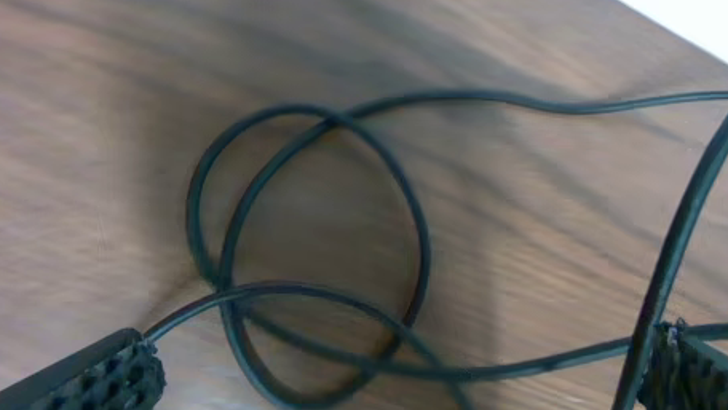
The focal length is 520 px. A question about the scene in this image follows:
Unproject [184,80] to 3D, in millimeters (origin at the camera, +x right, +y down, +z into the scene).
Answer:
(-73, -51, 217)

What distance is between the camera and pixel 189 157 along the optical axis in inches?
8.35

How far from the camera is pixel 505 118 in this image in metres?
0.248

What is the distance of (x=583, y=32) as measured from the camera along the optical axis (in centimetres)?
26.9

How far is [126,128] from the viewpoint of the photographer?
0.209m

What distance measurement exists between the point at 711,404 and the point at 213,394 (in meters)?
0.168

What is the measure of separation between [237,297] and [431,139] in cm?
10.8

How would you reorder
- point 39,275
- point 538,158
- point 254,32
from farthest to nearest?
point 538,158, point 254,32, point 39,275

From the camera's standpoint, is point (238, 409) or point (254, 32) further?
point (254, 32)

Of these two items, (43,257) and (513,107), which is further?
(513,107)

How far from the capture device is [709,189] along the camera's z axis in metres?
0.270

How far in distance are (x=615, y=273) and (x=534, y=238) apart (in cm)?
4.8

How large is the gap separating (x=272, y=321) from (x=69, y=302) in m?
0.071

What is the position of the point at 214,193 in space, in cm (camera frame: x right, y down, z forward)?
(-5.9, -0.5, 21.2)

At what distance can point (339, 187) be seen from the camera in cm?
22.4

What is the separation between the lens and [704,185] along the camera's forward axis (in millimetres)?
270

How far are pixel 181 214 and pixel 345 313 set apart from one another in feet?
0.248

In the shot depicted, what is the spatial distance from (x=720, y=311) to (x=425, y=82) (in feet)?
0.642

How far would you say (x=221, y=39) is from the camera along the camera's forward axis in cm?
22.4

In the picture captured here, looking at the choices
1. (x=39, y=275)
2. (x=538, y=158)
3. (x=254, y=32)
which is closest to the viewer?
(x=39, y=275)

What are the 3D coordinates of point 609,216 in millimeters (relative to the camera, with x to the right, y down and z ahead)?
(124, 6, 252)

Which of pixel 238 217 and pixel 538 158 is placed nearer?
pixel 238 217

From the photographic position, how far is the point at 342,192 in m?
0.224
